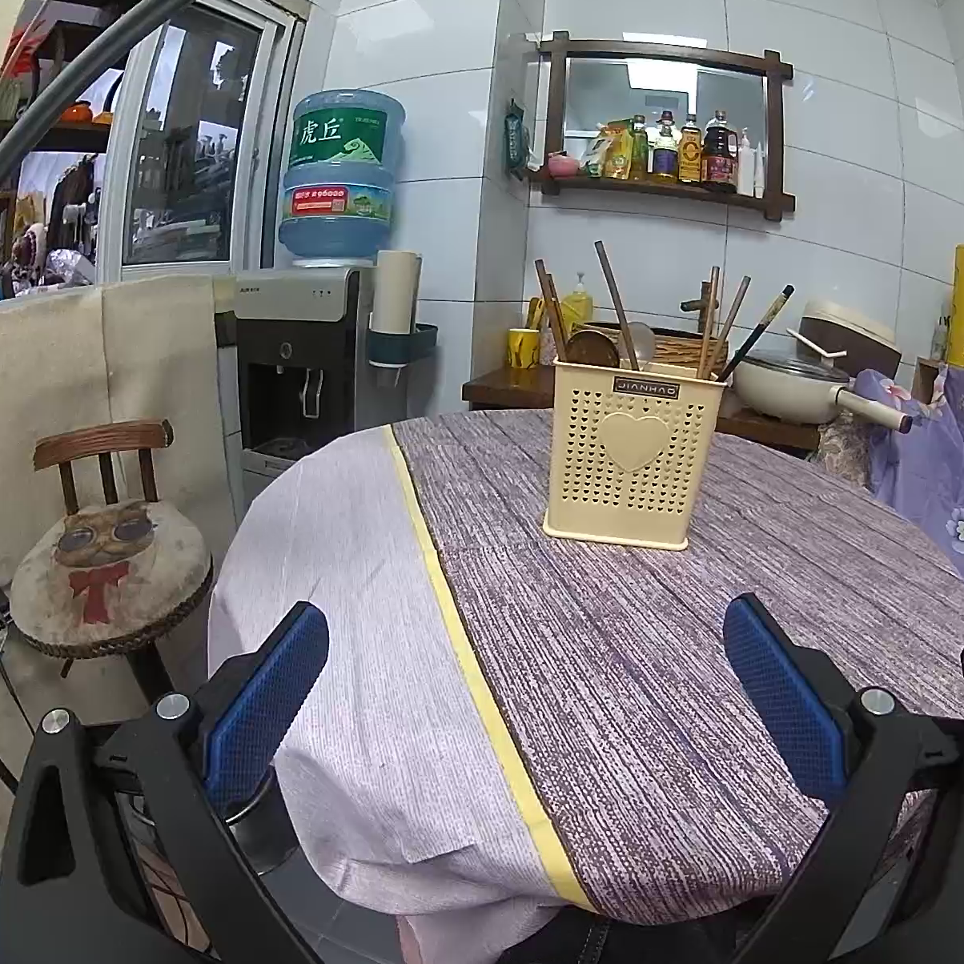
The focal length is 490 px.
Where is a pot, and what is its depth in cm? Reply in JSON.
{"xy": [783, 387], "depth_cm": 89.8}
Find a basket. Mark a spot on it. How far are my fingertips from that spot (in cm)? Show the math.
Where the fingertips would meet: pixel (523, 589), depth ≈ 13.1 cm
Basket: pixel (632, 434), depth ≈ 39.0 cm
Forward = object depth - fingertip depth = 39.0 - 13.1 = 25.9 cm
Right of the fingertips ≈ 8.7 cm
Down from the fingertips ≈ -5.6 cm
Distance = √(forward² + right² + down²) = √(25.9² + 8.7² + (-5.6)²) = 27.9 cm
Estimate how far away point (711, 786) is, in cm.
18.9
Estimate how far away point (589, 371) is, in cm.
37.8
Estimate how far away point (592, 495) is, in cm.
41.6
